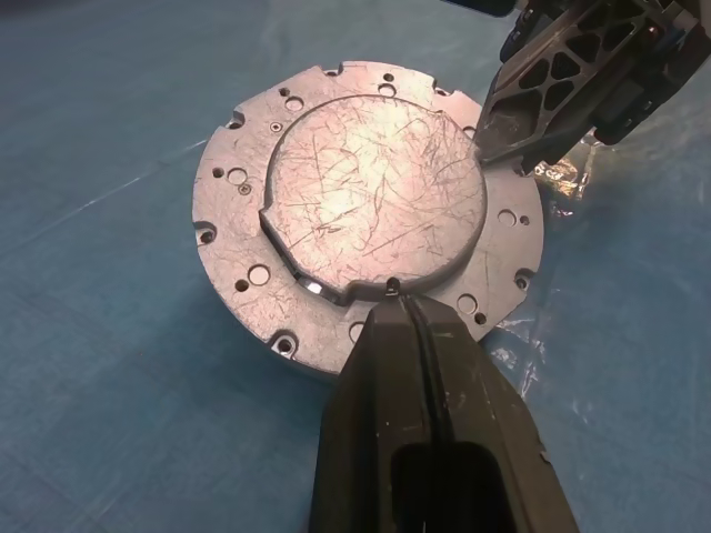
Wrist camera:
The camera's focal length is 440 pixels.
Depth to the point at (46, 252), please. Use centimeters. Looks like 15.7 centimeters.
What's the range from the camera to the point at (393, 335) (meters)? 0.075 meters, roughly.
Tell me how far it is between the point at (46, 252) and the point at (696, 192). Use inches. It's about 11.1 inches.
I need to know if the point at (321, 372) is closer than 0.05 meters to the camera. No
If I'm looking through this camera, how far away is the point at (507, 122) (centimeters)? I'd estimate 12.7 centimeters.
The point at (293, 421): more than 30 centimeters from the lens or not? No
